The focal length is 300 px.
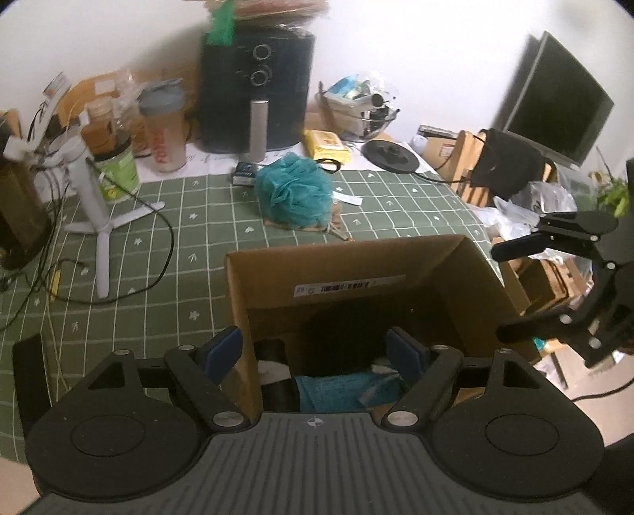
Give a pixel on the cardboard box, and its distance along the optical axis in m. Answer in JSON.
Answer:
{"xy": [344, 253], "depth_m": 0.269}

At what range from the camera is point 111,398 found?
5.6cm

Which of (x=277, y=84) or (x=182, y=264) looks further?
(x=277, y=84)

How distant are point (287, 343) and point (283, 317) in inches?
2.01

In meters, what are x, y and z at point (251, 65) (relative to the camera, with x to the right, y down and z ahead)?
(-0.119, -0.375, 0.453)

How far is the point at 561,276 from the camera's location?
2.123 feet

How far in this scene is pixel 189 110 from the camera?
70.2cm

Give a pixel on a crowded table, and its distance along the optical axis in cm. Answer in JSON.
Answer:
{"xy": [190, 221], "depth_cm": 47.0}

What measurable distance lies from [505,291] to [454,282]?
72 millimetres

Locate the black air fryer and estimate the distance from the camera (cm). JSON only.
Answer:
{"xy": [256, 87], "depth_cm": 49.1}

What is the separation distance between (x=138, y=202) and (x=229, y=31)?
0.348 m

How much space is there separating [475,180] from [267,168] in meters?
0.626

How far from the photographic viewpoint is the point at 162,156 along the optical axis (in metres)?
0.492

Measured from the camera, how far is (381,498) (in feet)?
0.118

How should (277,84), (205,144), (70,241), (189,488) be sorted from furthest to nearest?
1. (205,144)
2. (277,84)
3. (70,241)
4. (189,488)

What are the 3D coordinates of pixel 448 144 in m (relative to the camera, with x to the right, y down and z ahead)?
(0.573, -0.515, 1.094)

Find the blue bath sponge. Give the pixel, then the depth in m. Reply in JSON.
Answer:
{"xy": [292, 192], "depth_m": 0.422}

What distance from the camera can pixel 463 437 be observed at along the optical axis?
0.048 m

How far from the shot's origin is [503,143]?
2.164 feet

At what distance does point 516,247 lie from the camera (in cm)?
21.9

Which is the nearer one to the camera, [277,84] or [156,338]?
[156,338]
